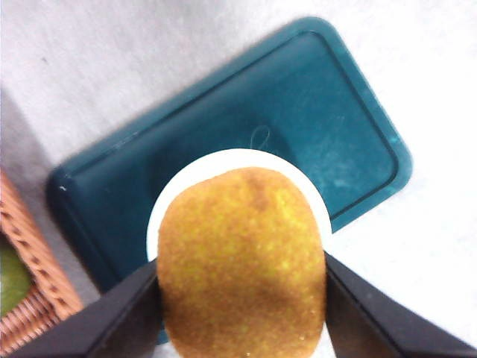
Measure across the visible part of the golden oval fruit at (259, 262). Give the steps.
Physical size ≈ 5.2 cm
Edges: (156, 262), (324, 262)
Size in the image = 324 - 156 = 168 px
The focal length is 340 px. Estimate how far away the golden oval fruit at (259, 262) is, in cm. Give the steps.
Depth = focal length * physical size / size in the image = 340 * 5.2 / 168 = 10.5 cm
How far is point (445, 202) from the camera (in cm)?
29.4
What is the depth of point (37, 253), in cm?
21.7
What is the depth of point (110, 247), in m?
0.276
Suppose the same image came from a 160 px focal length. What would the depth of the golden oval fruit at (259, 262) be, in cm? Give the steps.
Depth = focal length * physical size / size in the image = 160 * 5.2 / 168 = 5.0 cm
